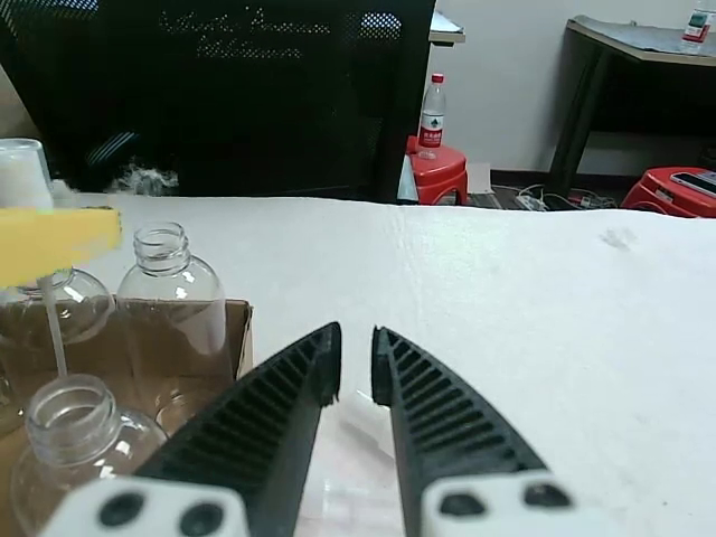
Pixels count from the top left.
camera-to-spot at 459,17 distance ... 197 cm
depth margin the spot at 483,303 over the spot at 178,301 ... 17 cm
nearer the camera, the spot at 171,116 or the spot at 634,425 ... the spot at 634,425
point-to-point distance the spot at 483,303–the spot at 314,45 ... 35 cm
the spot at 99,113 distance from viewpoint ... 58 cm
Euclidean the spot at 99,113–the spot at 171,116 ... 8 cm
